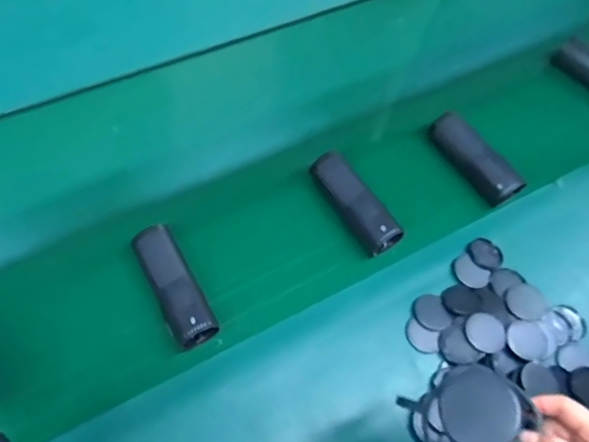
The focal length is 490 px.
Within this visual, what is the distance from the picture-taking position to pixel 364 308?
691 mm

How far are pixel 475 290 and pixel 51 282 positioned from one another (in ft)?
1.887

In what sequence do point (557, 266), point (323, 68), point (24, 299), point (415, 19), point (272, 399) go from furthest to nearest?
point (323, 68), point (415, 19), point (557, 266), point (272, 399), point (24, 299)

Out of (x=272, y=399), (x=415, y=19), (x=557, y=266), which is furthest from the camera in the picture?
(x=415, y=19)

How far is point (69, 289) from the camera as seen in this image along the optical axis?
2.008ft

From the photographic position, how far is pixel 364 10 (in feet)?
4.818

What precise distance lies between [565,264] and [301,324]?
397mm

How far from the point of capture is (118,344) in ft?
2.048

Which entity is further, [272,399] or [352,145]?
[352,145]

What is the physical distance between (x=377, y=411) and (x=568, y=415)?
0.255 m

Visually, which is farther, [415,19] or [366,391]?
[415,19]

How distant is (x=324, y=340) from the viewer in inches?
26.62

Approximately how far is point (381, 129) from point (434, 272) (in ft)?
2.829

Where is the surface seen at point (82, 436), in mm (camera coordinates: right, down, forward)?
(-251, 256, 560)

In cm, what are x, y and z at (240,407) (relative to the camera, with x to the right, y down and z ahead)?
(-7.1, 24.5, 63.8)

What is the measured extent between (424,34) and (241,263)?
1.063 m

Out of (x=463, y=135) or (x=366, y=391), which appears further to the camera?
(x=463, y=135)

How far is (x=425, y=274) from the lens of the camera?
28.66 inches

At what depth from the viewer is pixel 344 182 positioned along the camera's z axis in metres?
0.732

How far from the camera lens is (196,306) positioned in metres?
0.596

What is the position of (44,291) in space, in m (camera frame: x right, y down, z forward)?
(-0.319, 0.091, 0.600)

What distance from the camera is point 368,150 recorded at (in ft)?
5.013

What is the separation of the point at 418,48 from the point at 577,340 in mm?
1032
